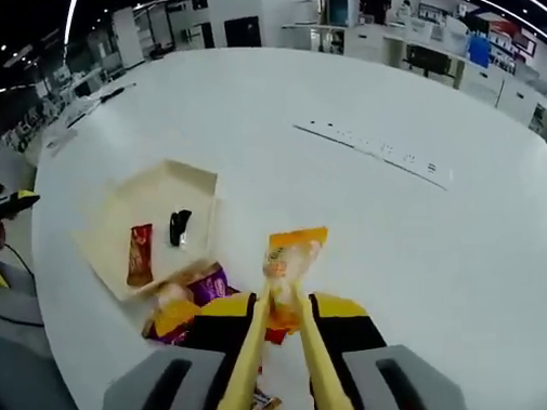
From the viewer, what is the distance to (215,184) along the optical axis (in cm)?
28.6

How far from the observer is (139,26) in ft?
12.561

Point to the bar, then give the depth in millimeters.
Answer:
(140,254), 237 millimeters

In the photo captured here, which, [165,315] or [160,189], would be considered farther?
[160,189]

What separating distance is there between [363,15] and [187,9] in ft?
14.510

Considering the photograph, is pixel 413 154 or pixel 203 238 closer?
pixel 203 238

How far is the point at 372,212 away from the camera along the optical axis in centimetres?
26.8

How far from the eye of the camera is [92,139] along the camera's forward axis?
537 millimetres

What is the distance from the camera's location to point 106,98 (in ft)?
2.709

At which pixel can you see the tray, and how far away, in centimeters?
(115, 237), 27.4 centimeters

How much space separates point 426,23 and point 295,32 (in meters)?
1.845

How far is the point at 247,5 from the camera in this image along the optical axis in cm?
200.3

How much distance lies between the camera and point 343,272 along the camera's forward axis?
0.224 metres

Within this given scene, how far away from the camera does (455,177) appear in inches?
11.29

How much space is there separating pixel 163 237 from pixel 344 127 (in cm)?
35.9

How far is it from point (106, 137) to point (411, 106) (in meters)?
0.827

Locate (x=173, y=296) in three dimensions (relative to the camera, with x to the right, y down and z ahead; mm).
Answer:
(-97, 89, 194)

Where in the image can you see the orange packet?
(294, 264)

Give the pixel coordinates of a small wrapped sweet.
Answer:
(263, 404)

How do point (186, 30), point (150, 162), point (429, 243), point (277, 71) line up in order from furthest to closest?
point (186, 30) > point (277, 71) > point (150, 162) > point (429, 243)

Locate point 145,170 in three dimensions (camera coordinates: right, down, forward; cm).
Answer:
(-20.4, -5.3, 32.2)
